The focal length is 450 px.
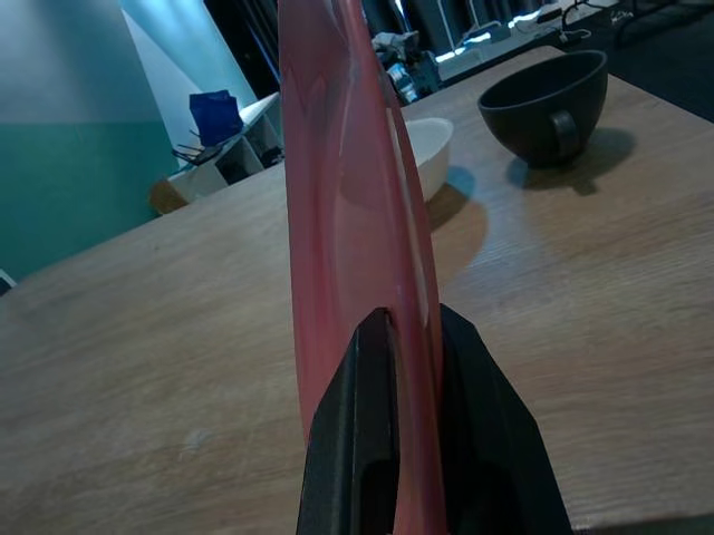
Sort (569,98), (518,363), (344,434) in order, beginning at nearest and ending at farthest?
(344,434) → (518,363) → (569,98)

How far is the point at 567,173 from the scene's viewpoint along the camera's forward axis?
1.088ft

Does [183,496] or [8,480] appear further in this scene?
[8,480]

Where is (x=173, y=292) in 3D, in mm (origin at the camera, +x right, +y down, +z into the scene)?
(-198, 32, 482)

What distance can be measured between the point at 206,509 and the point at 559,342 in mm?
200

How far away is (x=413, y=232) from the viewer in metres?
0.086

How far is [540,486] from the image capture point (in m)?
0.062

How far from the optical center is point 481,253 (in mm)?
305

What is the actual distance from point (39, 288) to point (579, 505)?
2.867 ft

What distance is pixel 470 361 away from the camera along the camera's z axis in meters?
0.079

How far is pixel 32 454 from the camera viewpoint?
35.6 cm

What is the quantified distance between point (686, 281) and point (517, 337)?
8.1 cm

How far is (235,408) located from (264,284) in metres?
0.136

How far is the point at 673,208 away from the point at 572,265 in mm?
64

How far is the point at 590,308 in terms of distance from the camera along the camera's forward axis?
22.5 centimetres

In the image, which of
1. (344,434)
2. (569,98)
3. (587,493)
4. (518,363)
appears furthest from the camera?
(569,98)

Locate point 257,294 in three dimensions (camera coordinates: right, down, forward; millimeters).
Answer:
(-89, 28, 395)

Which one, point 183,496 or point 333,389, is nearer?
point 333,389

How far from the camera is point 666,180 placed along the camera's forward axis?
0.905 ft

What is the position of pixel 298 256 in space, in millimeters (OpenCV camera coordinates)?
(-25, -3, 191)

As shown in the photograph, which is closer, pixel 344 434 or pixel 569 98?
pixel 344 434

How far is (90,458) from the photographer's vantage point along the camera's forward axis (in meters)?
0.319
